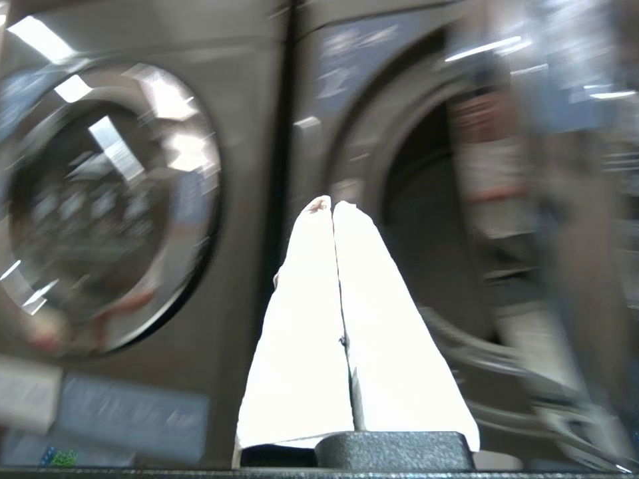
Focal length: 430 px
**Question:** The point at <444, 115> — depth? A rough figure will do.
**Answer:** 643 mm.

**Question:** From the camera's point of view, how much farther is the point at <49, 118> than the point at <265, 114>? A rough figure will do.
**Answer:** 154 mm.

**Question:** Please give distance of the closed round door at pixel <98, 213> from the open dryer drum at pixel <431, 253>. A rough figure will do.
**Answer:** 631 mm.

